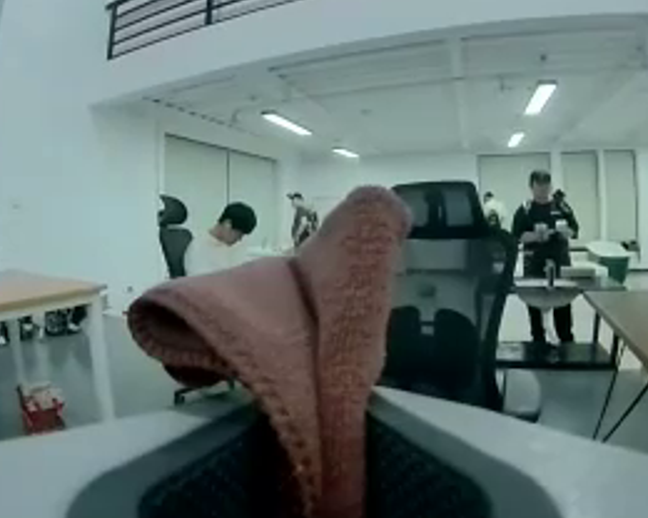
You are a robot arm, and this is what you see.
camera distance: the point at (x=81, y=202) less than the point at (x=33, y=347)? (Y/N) N.
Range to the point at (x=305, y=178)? It's roughly 605 centimetres from the lens.
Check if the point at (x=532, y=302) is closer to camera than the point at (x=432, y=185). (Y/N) N.
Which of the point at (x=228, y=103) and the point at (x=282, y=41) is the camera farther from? That would be the point at (x=228, y=103).
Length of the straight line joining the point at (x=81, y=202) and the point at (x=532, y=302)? They're about 425 centimetres apart.
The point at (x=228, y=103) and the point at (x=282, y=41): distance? It comes to 204 centimetres.
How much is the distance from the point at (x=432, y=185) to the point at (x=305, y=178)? It comes to 508 centimetres.
